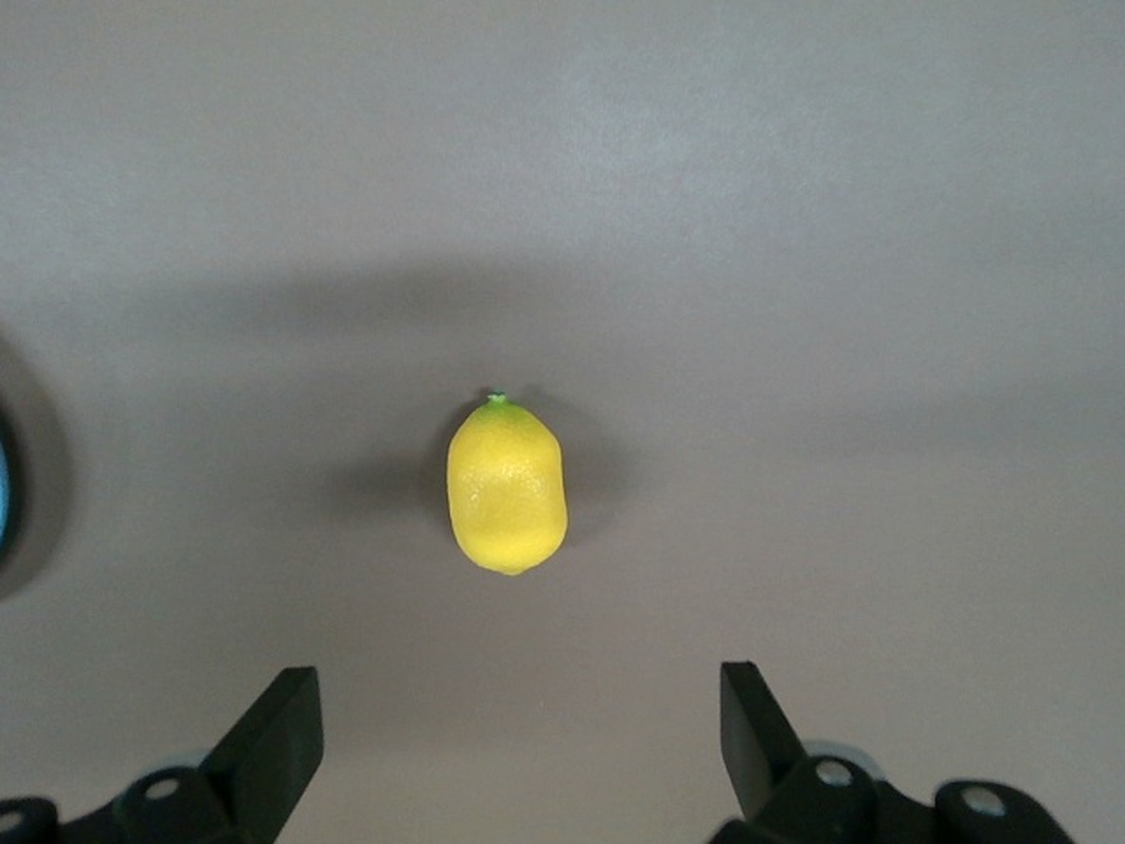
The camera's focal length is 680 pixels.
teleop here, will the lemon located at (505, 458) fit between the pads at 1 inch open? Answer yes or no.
No.
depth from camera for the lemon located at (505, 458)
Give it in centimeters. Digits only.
31.9
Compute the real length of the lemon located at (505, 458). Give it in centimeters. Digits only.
8.9
